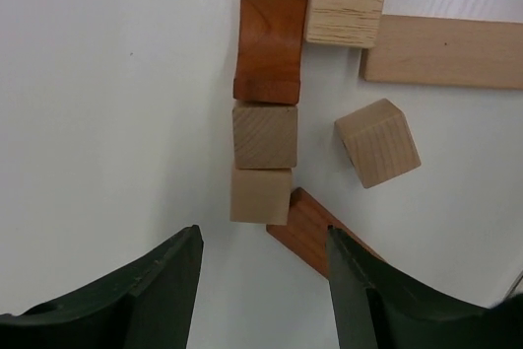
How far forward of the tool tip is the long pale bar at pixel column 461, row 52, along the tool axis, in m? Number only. 0.081
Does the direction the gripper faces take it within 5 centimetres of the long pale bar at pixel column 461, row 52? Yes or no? No
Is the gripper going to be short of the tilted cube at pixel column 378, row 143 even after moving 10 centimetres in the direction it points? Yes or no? No
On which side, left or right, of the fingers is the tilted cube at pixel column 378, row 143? right
